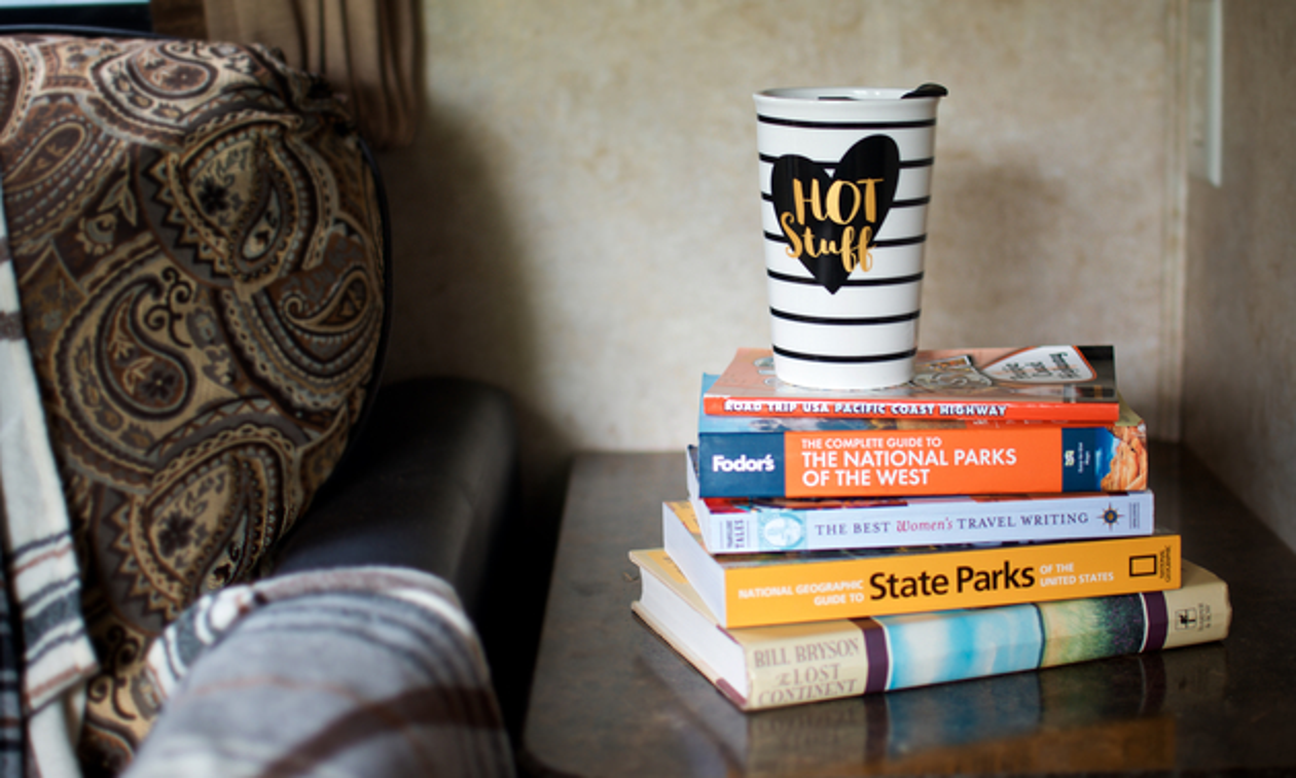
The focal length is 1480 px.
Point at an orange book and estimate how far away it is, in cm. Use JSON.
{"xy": [910, 575], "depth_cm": 69.6}
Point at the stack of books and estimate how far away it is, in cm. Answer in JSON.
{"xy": [918, 532], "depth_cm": 70.3}
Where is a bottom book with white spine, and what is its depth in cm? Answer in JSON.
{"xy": [918, 637], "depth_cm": 68.2}
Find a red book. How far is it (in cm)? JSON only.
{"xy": [941, 387], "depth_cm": 74.6}
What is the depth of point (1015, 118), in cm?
101.4
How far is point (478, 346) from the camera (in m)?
1.076
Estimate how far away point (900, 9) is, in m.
0.997
